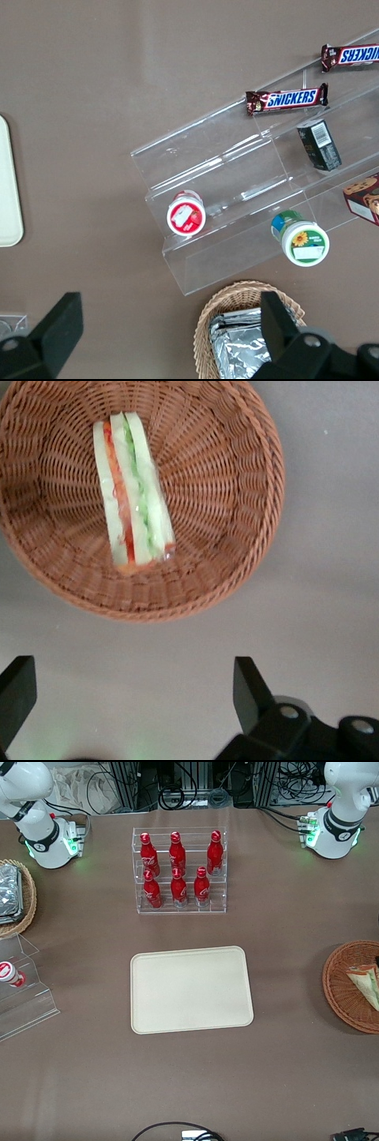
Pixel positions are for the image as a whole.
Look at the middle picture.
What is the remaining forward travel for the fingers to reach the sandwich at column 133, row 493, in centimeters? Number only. 15.1
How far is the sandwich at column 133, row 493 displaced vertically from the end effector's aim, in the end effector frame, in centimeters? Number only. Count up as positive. 7.8
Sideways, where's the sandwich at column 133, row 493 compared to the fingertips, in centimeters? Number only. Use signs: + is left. 1.3
